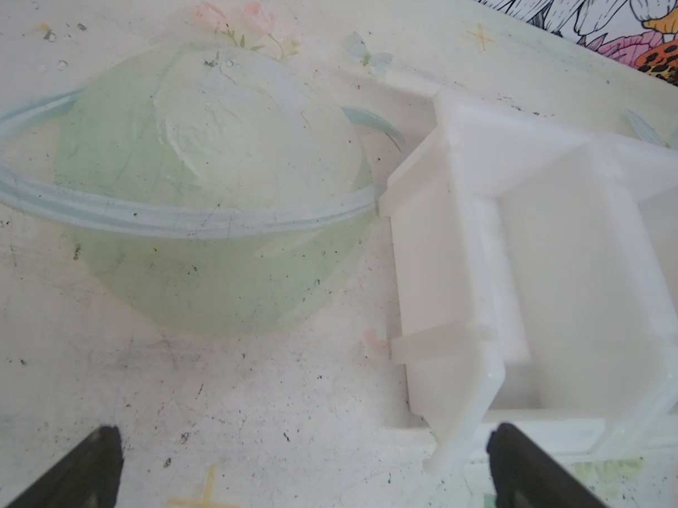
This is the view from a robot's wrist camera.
- sensor-to-pixel 539,165 distance (millimeters): 267
- sensor-to-pixel 260,326 distance (millimeters): 204
- sensor-to-pixel 275,269 distance (millimeters): 217
- sensor-to-pixel 114,16 distance (millimeters): 229
- sensor-to-pixel 504,41 distance (millimeters): 391
